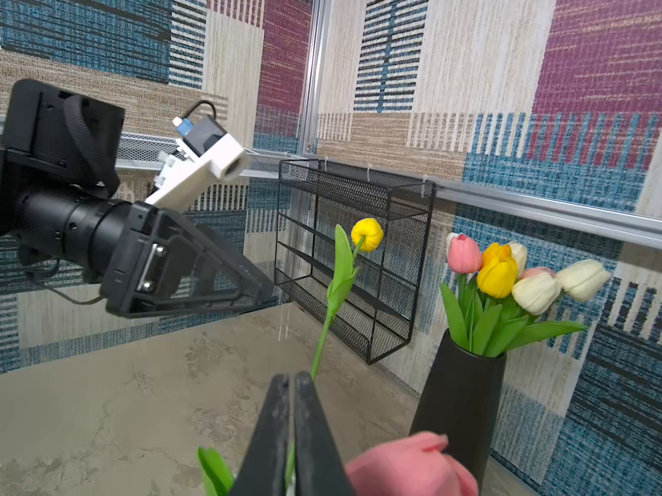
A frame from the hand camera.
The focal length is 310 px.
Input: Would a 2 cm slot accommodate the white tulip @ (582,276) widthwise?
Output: no
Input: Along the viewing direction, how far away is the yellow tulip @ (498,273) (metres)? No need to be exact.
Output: Roughly 0.34 m.
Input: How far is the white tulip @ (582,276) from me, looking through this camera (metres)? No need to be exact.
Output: Roughly 0.32 m from the viewpoint.
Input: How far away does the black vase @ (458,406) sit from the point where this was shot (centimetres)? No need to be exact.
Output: Approximately 38 cm.
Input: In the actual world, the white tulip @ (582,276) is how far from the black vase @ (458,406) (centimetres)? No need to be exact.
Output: I'd say 19 cm.
